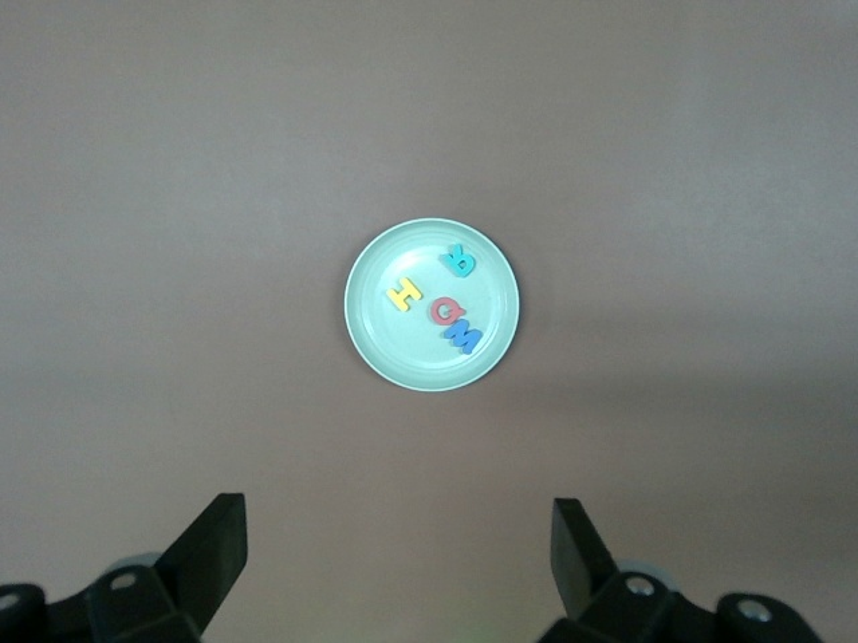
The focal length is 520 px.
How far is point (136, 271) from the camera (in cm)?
62.2
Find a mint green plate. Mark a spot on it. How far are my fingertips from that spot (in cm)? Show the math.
Where the fingertips would meet: pixel (400, 523), depth ~ 16.4 cm
Mint green plate: pixel (404, 344), depth ~ 62.2 cm
Ahead = object depth - fingertip depth = 62.2 - 16.4 = 45.8 cm
Right of the fingertips ~ -2.4 cm
Down from the fingertips ~ -4.1 cm
Distance = sqrt(ahead**2 + right**2 + down**2) = sqrt(45.8**2 + (-2.4)**2 + (-4.1)**2) = 46.0 cm
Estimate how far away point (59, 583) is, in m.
0.686
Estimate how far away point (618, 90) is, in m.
0.577
